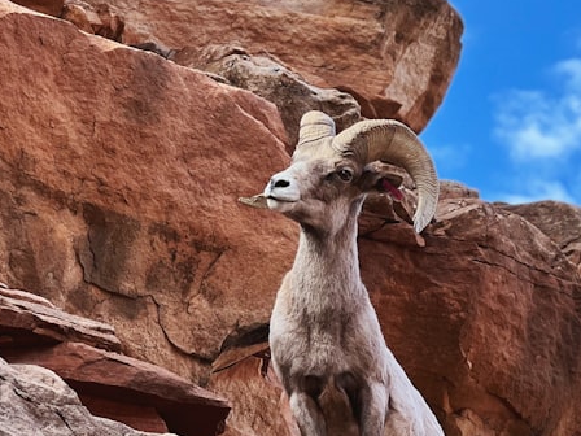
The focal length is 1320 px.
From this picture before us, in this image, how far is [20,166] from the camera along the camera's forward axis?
1030 cm

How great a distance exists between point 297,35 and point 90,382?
987 cm

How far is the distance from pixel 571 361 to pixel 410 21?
5322 mm

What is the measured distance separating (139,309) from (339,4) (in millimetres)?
7304

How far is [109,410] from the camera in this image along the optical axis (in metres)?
7.29

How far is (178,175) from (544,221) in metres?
9.83

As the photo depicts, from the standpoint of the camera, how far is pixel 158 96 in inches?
432

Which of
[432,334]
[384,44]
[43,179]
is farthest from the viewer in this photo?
[384,44]

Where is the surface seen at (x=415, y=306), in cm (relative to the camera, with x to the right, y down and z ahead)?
(126, 90, 1336)

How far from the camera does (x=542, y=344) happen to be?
13.7 metres

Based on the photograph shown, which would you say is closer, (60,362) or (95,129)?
(60,362)

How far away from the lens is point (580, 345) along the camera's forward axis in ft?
45.8

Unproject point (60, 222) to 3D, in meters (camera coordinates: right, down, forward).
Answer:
(-1.81, 0.04, 10.41)

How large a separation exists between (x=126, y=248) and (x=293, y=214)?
3118mm

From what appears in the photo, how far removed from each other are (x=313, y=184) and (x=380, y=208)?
540cm

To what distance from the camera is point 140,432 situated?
18.7 ft

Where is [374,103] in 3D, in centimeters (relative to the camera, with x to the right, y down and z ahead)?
(104, -142, 1650)

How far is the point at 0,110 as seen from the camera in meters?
10.3

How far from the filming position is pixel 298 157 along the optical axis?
8.25m

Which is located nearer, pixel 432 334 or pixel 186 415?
pixel 186 415

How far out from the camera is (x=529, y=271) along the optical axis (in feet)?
45.4

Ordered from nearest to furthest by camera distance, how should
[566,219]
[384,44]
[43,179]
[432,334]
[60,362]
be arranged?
[60,362] → [43,179] → [432,334] → [384,44] → [566,219]

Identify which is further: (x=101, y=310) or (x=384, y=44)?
(x=384, y=44)
